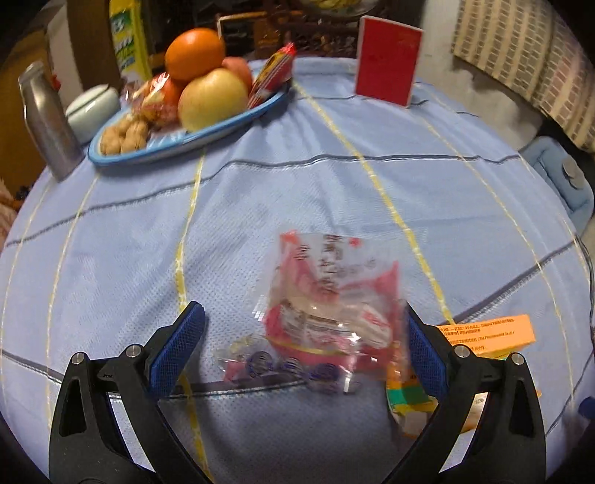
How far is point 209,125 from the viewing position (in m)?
0.200

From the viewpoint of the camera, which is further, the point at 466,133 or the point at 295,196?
the point at 466,133

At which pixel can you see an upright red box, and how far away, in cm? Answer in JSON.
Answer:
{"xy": [387, 60], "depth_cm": 24.6}

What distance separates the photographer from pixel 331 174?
0.186 metres

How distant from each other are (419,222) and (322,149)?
0.113 meters

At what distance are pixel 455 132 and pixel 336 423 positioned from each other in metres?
0.382

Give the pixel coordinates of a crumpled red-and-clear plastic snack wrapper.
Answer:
(327, 302)

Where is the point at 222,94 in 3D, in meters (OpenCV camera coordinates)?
(-0.076, -0.145, 0.188)

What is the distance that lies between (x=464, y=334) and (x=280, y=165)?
0.184m

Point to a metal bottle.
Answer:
(45, 119)

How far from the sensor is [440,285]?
12.9cm

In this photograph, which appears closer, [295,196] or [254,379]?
[254,379]

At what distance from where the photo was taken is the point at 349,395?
0.306 ft

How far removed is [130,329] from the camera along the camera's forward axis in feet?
0.341

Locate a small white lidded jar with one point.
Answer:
(89, 108)

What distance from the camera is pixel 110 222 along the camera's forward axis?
0.508 feet

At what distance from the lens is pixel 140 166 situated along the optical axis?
19.9cm

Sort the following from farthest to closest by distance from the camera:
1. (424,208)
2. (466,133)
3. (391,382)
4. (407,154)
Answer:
(466,133), (407,154), (424,208), (391,382)

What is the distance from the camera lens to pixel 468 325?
0.314 ft

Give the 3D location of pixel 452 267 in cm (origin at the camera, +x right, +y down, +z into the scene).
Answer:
(11.1, 2.1, 13.6)

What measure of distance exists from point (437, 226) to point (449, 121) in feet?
0.872
